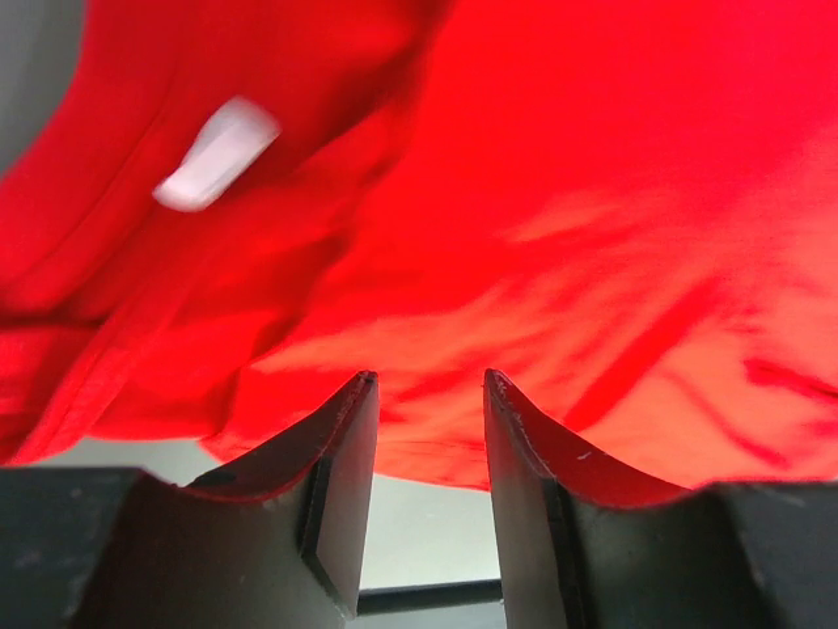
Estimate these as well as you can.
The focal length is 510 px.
- Gripper fixed: must the small white label move left to align with it?
= Nope.
- From the camera's view, does the small white label sit to the right or to the left of the red cloth seen at <600, 223>?
= left
- If someone dragged the red cloth seen at <600, 223> to the small white label, would that drag bring the object closer to the camera or farther from it?
= closer
